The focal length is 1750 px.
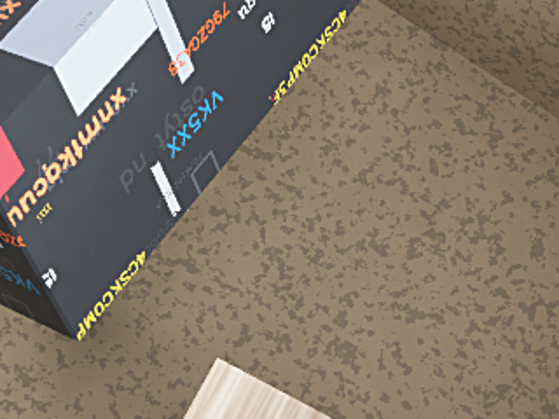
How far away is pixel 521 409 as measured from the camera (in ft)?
1.472

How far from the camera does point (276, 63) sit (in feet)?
1.419

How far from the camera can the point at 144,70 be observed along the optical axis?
39.2cm

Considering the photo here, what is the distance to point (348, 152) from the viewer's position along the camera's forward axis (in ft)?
1.551

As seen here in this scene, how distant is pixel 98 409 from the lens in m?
0.431
